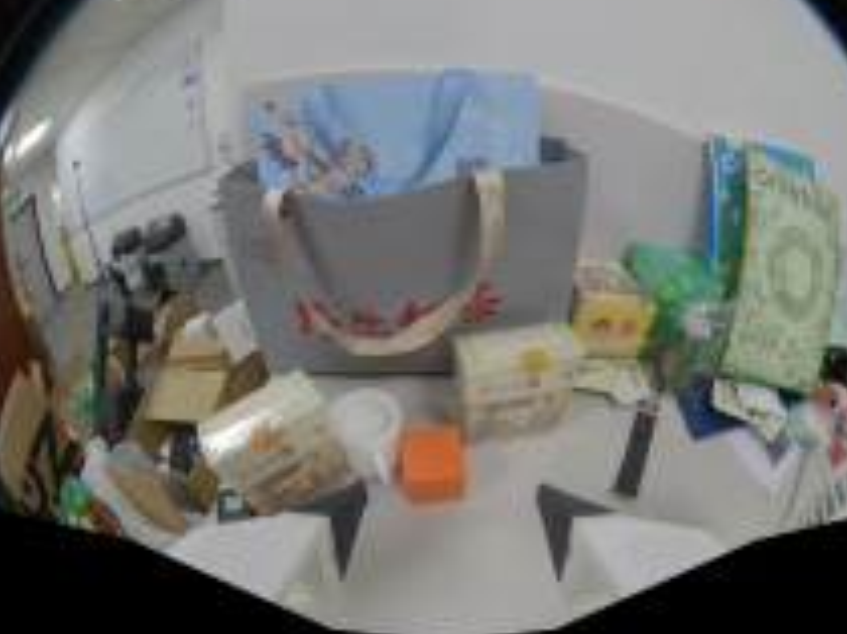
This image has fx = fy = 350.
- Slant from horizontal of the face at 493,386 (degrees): 87
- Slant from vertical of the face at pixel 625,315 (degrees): 2
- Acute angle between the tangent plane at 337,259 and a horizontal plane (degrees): 80
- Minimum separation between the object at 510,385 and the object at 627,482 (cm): 7.2
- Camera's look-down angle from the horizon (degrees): 35
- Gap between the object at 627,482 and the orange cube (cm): 13.9
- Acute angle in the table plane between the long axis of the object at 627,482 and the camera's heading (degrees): 41
